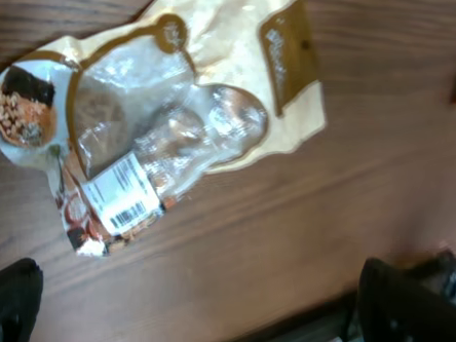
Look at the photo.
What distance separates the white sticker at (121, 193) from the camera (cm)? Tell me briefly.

Approximately 21.0 cm.

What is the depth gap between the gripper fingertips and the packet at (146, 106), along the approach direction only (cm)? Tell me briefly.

Around 12.8 cm to go.

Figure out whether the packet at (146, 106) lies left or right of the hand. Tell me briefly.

Confirmed: left.

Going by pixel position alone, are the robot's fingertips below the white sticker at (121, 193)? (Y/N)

Y.

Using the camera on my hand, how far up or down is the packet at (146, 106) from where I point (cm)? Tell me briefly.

You need 1.1 cm up.

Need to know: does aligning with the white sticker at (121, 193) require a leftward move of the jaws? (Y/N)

Y

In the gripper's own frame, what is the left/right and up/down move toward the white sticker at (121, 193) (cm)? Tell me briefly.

Shift 4.5 cm left and 4.0 cm down.

